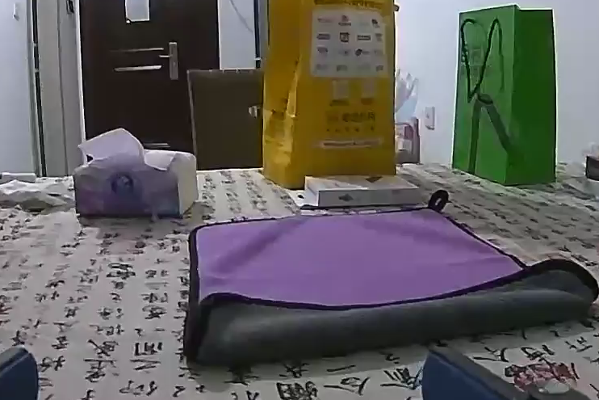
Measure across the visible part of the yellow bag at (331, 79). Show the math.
Physical span: about 19.1 cm
Endpoints: (264, 79), (393, 79)
Apparent span = 393 - 264 = 129 px
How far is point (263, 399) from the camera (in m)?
0.31
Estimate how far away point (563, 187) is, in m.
0.79
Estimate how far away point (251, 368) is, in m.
0.35
